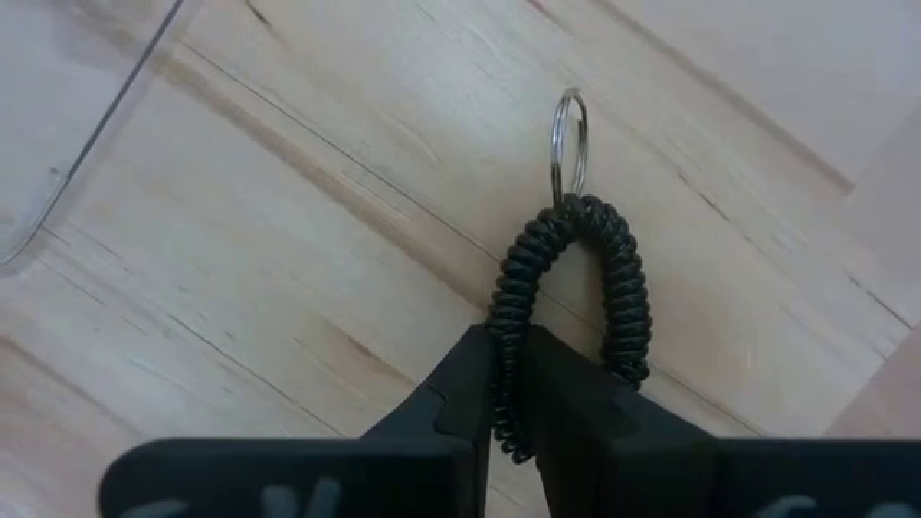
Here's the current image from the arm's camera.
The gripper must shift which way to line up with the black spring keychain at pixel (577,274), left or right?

Right, judging by the image.

